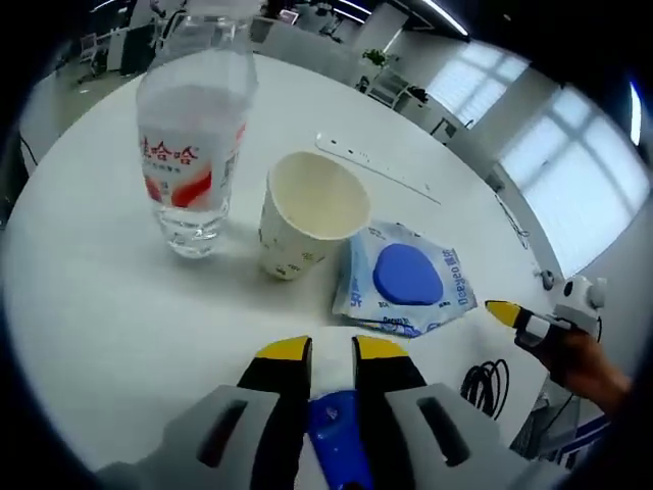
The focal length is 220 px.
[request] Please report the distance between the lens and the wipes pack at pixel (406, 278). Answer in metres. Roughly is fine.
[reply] 0.23 m.
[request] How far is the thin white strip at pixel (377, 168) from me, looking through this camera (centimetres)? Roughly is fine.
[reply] 36 cm.
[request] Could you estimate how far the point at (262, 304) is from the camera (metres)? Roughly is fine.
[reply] 0.15 m.
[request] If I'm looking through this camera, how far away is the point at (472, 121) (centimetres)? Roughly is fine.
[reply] 226 cm.
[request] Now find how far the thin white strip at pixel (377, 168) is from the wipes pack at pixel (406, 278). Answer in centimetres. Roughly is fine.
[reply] 22 cm.
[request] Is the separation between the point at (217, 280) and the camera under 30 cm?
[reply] Yes.
